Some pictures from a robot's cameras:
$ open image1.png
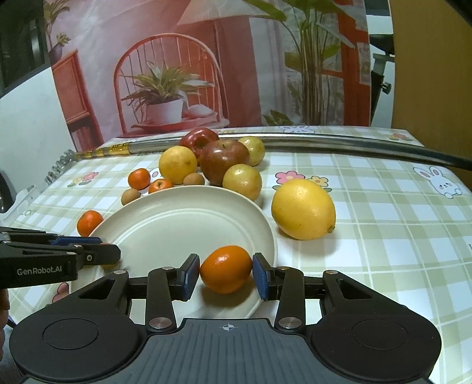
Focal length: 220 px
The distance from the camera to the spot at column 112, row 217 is 0.237 metres.
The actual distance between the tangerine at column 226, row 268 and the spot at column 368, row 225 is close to 0.173 metres.
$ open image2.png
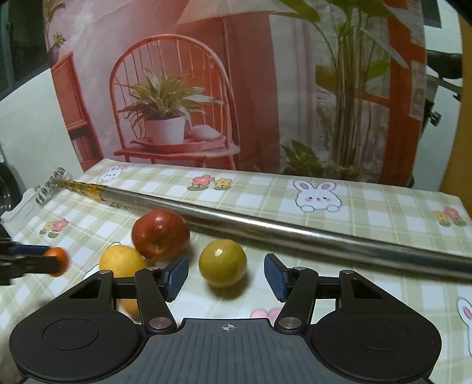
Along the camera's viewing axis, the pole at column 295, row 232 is 0.236 metres out.
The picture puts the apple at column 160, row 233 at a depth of 0.235 metres.
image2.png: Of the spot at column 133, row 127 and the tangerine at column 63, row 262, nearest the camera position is the tangerine at column 63, row 262.
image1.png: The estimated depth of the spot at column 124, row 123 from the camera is 0.776 metres.
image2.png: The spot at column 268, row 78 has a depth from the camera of 0.457 metres.
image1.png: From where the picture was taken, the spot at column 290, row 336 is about 0.051 metres away.
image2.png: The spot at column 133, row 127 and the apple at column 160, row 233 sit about 0.562 metres from each other.
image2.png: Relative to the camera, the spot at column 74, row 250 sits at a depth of 0.295 metres.
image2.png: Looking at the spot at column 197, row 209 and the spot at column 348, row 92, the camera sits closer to the spot at column 197, row 209.
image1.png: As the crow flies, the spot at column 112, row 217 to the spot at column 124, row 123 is 0.693 metres.
